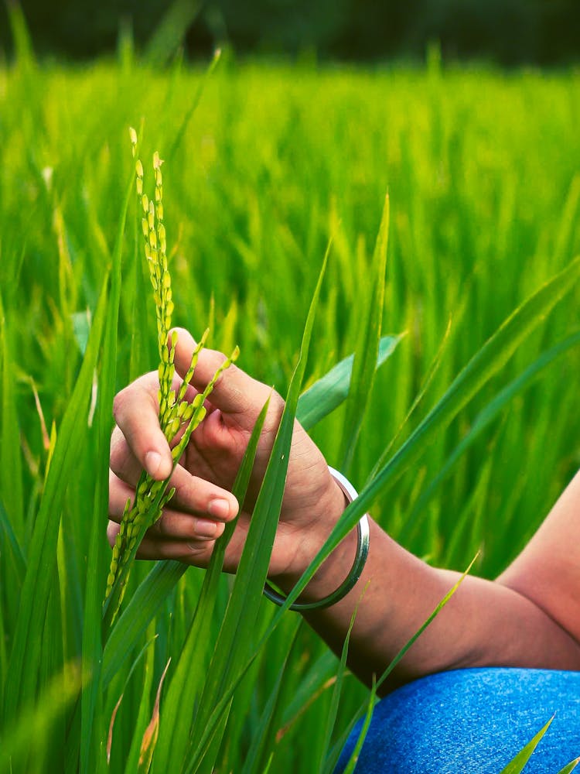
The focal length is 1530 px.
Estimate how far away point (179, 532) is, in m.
0.768
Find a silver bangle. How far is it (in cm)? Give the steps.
Pixel: (353, 569)
Opposite edges: (310, 609), (356, 491)
Span in the image = sqrt((356 - 310)^2 + (609 - 491)^2) = 127 px
True span: about 7.4 cm
Depth = focal length * true span / span in the image = 1530 * 7.4 / 127 = 89.1 cm
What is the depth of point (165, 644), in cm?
91.0
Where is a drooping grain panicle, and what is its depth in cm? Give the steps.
Pixel: (167, 395)
Opposite edges: (113, 616), (155, 152)
Span in the image = sqrt((155 - 113)^2 + (616 - 152)^2) = 466 px
True span: about 21.1 cm
Depth = focal length * true span / span in the image = 1530 * 21.1 / 466 = 69.3 cm
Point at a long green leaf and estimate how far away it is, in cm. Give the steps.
Pixel: (366, 344)
Opposite edges: (346, 469), (387, 195)
Span in the image = sqrt((387 - 346)^2 + (469 - 195)^2) = 277 px
True span: about 15.6 cm
Depth = focal length * true span / span in the image = 1530 * 15.6 / 277 = 86.2 cm
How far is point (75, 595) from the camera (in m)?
0.873
